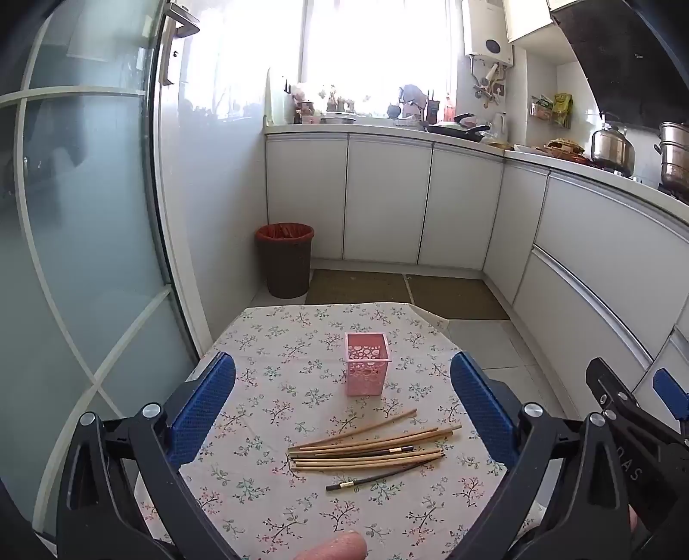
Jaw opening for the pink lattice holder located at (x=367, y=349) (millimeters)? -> approx. 69 mm
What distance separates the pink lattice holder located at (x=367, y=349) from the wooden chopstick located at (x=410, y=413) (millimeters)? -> approx. 150 mm
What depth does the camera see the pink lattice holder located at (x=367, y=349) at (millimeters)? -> approx. 494 mm
